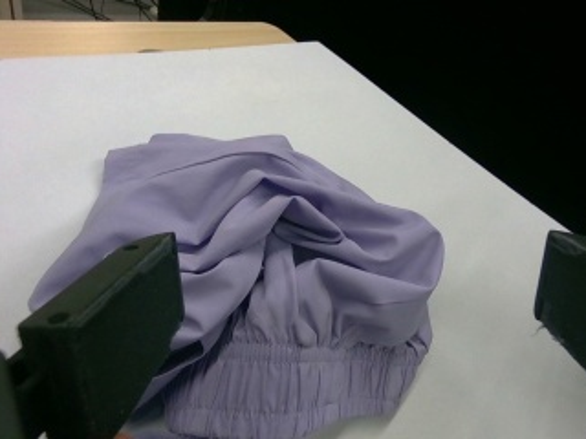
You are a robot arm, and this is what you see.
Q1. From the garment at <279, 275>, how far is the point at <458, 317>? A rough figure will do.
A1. 19 cm

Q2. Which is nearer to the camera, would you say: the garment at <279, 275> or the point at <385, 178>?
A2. the garment at <279, 275>

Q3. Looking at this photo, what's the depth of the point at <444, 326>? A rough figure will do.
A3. 29 cm

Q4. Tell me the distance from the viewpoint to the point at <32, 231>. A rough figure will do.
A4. 24 cm

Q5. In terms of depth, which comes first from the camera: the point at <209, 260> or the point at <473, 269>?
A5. the point at <209, 260>

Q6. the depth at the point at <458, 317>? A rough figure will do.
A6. 30 cm

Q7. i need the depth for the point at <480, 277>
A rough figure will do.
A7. 34 cm

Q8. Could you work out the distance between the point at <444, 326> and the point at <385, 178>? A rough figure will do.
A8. 17 cm

